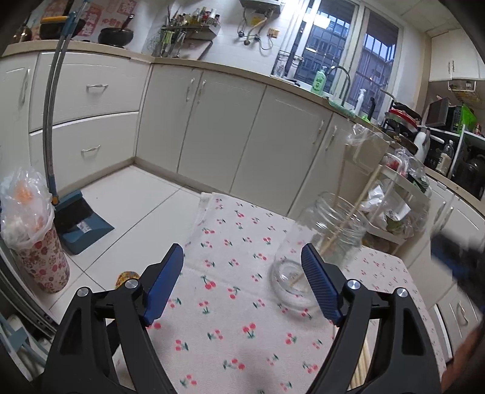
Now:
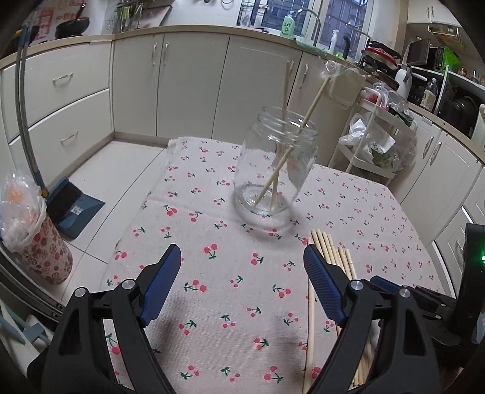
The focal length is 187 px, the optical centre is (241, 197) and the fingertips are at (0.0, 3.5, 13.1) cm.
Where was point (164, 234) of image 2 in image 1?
[202, 309]
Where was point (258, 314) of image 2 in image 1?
[289, 388]
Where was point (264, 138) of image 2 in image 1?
[313, 223]
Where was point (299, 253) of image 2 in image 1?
[326, 333]
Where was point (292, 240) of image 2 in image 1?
[321, 320]
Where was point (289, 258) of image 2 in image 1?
[318, 337]
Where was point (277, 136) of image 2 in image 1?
[326, 224]
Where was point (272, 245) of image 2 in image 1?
[304, 325]
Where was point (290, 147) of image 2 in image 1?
[335, 236]
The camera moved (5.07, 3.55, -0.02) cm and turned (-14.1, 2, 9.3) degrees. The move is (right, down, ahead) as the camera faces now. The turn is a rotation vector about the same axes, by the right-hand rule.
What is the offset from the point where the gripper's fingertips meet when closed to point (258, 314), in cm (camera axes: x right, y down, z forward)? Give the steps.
Same point in image 1: (289, 388)
Lens distortion: too large to triangulate
Depth ≈ 13.8 cm
Right of the camera ≈ 1.4 cm
Down from the camera ≈ 10.1 cm
From the fingertips = (right, down, depth) - fingertips = (1.4, 10.1, 13.8) - (0.0, 3.5, 13.1) = (1.4, 6.6, 0.7) cm
Between the fingers? no
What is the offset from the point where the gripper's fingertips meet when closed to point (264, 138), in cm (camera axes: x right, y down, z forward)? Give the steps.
Same point in image 1: (313, 223)
Lens distortion: too large to triangulate
Depth ≈ 18.1 cm
Right of the camera ≈ 2.3 cm
Down from the camera ≈ -6.0 cm
From the fingertips = (right, down, depth) - fingertips = (2.3, -6.0, 18.1) - (0.0, 3.5, 13.1) = (2.3, -9.5, 5.0) cm
Between the fingers? no
